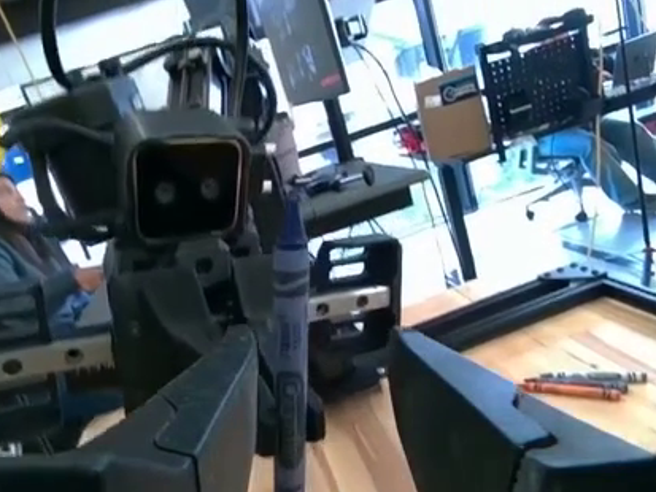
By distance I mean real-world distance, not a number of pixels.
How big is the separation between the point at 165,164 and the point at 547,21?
2.43m

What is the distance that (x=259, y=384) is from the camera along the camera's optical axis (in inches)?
5.61

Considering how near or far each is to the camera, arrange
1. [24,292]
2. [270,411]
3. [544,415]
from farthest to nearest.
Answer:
[24,292]
[270,411]
[544,415]

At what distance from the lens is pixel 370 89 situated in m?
3.53

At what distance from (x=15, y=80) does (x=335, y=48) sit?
298.7 cm

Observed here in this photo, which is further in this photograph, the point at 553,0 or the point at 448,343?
the point at 553,0

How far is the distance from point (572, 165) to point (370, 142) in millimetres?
1257

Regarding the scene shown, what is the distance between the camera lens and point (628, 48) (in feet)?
8.65

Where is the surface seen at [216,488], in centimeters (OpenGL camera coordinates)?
(-1.5, -3.2, -6.5)

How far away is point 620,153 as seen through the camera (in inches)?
112.87

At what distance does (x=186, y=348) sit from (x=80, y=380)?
0.176 ft

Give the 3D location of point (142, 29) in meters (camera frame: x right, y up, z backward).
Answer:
(-1.249, 1.455, -3.376)

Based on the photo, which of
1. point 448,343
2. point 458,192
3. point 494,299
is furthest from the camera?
point 458,192

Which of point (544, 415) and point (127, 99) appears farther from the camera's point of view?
point (127, 99)

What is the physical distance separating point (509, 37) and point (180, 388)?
242.4cm

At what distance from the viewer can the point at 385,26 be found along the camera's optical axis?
3.51 m

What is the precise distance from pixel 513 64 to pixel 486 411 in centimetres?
241.7

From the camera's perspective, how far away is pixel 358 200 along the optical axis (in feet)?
3.37

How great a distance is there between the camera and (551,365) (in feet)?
1.90

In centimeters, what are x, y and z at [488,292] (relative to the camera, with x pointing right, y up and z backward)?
(23.0, -6.8, -76.7)

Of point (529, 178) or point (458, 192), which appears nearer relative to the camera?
point (458, 192)

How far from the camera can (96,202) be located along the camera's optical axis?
24.1cm

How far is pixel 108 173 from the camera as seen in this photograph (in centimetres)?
23.9
